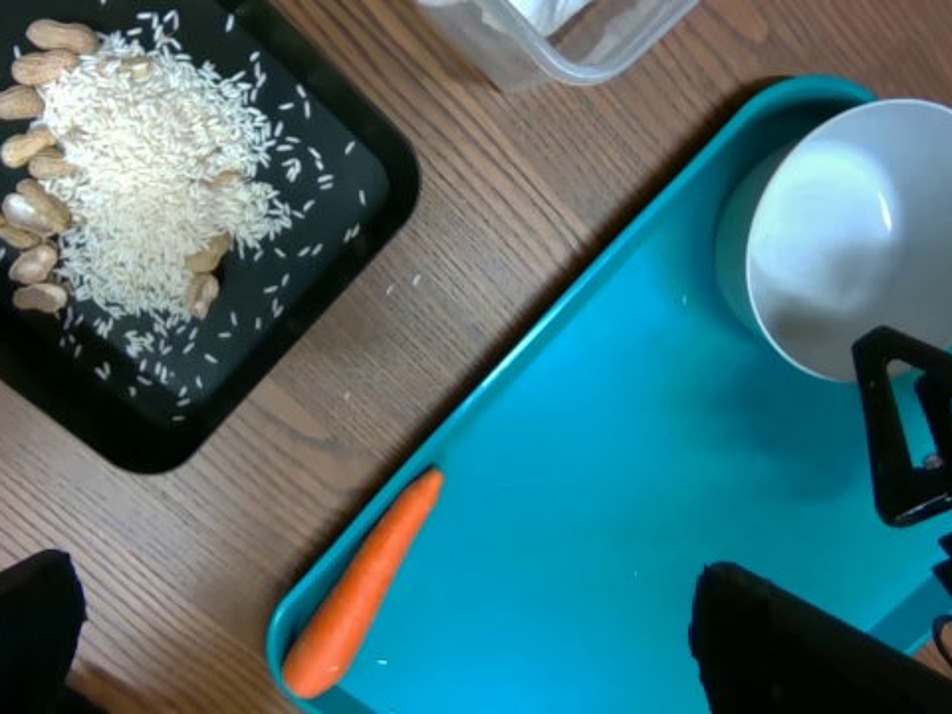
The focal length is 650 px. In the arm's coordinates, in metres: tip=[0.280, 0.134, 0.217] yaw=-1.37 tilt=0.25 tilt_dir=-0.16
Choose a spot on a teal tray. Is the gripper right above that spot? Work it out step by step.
Teal tray: pixel (645, 453)
Going straight down, the gripper lands at: (344, 327)
Offset right in the picture ≈ 0.159 m
Offset up in the picture ≈ -0.068 m
Picture right, in the arm's axes = (cos(yaw), sin(yaw)) = (cos(-1.37), sin(-1.37)) = (0.199, -0.980)
Picture up, in the arm's axes = (-sin(yaw), cos(yaw)) = (0.980, 0.199)
Move = offset right · picture right + offset up · picture up = 0.159 · (0.199, -0.980) + (-0.068) · (0.980, 0.199) = (-0.035, -0.169) m
New position = tip + move = (0.280, 0.134) + (-0.035, -0.169) = (0.245, -0.035) m
Length of the move = √((-0.035)² + (-0.169)²) = 0.173 m
Lined up (within 0.02 m)? 0.173 ≥ 0.02, so no
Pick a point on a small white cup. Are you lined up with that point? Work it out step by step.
Small white cup: pixel (865, 229)
Going straight down, the gripper lands at: (344, 327)
Offset right in the picture ≈ 0.258 m
Offset up in the picture ≈ 0.051 m
Picture right, in the arm's axes = (cos(yaw), sin(yaw)) = (cos(-1.37), sin(-1.37)) = (0.199, -0.980)
Picture up, in the arm's axes = (-sin(yaw), cos(yaw)) = (0.980, 0.199)
Move = offset right · picture right + offset up · picture up = 0.258 · (0.199, -0.980) + 0.051 · (0.980, 0.199) = (0.101, -0.243) m
New position = tip + move = (0.280, 0.134) + (0.101, -0.243) = (0.381, -0.109) m
Length of the move = √(0.101² + (-0.243)²) = 0.263 m
Lined up (within 0.02 m)? 0.263 ≥ 0.02, so no
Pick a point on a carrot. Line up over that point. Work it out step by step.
Carrot: pixel (322, 653)
Going straight down, the gripper lands at: (344, 327)
Offset right in the picture ≈ -0.013 m
Offset up in the picture ≈ -0.161 m
Picture right, in the arm's axes = (cos(yaw), sin(yaw)) = (cos(-1.37), sin(-1.37)) = (0.199, -0.980)
Picture up, in the arm's axes = (-sin(yaw), cos(yaw)) = (0.980, 0.199)
Move = offset right · picture right + offset up · picture up = -0.013 · (0.199, -0.980) + (-0.161) · (0.980, 0.199) = (-0.160, -0.019) m
New position = tip + move = (0.280, 0.134) + (-0.160, -0.019) = (0.120, 0.115) m
Length of the move = √((-0.160)² + (-0.019)²) = 0.161 m
Lined up already (within 0.02 m)? 0.161 ≥ 0.02, so no
